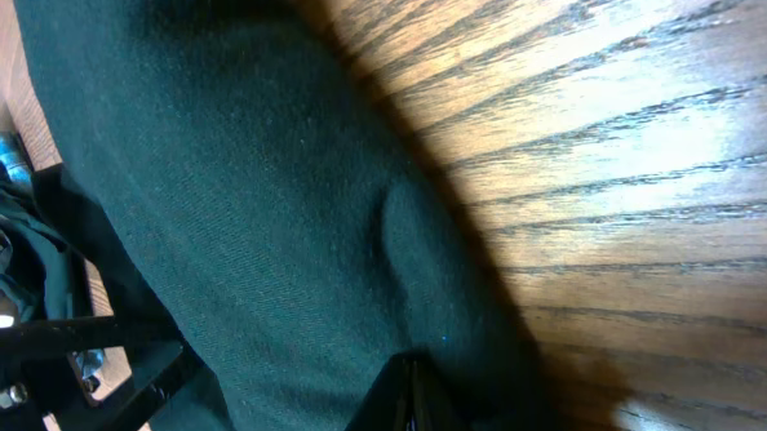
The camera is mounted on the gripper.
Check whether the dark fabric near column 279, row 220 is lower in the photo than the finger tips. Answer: No
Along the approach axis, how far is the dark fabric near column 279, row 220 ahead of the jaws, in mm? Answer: ~25 mm
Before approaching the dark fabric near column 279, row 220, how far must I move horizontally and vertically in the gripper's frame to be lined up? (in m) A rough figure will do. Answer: Left 0.03 m, up 0.03 m
